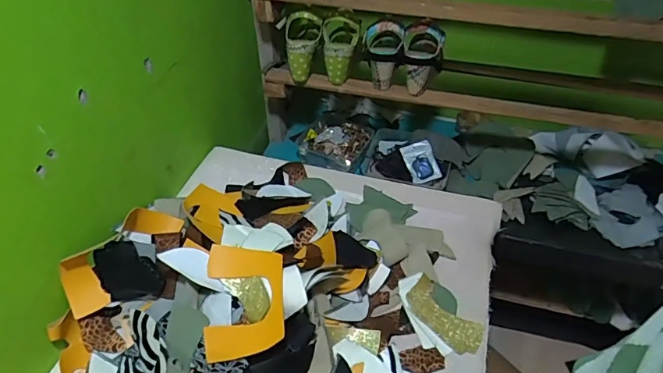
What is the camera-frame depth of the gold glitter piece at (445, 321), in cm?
73.4
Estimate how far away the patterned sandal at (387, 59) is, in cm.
96.9
